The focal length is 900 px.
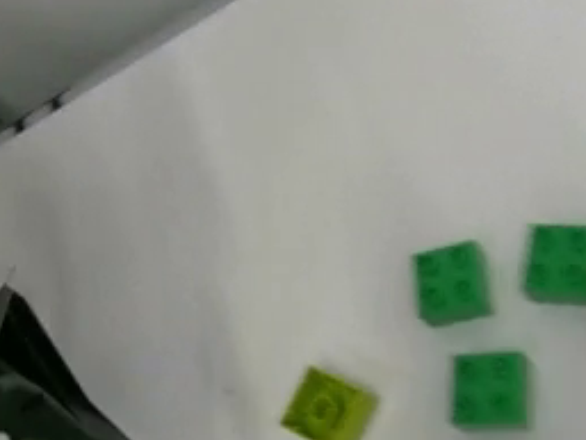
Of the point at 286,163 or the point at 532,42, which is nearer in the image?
the point at 532,42

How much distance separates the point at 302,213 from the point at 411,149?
6.7cm

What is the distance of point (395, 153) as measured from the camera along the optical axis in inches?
18.50

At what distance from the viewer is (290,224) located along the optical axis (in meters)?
0.48

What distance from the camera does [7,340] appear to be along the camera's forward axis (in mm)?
333

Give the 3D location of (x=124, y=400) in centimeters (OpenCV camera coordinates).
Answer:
(-8.8, 9.5, 48.8)

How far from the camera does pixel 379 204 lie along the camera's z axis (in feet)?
1.51

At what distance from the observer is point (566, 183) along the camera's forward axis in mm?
416

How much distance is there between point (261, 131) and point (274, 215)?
55mm

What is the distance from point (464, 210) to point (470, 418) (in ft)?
0.36

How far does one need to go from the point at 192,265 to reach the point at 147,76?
13.8 cm

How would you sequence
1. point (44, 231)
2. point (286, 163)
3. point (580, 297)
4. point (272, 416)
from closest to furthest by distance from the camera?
point (580, 297) → point (272, 416) → point (286, 163) → point (44, 231)

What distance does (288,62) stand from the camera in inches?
20.90

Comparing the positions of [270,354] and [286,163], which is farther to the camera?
[286,163]

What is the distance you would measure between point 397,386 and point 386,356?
0.054 feet

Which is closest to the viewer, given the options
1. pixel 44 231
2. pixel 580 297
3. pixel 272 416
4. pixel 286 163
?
pixel 580 297

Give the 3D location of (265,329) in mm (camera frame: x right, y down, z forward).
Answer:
(-13, 56, 464)

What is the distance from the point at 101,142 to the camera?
576 mm

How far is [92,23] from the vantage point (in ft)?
2.26

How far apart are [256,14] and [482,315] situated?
0.25 m

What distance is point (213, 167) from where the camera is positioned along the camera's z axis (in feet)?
1.72

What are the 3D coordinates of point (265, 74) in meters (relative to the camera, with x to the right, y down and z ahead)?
(-0.013, -0.081, 0.536)

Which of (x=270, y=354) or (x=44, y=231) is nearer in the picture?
(x=270, y=354)
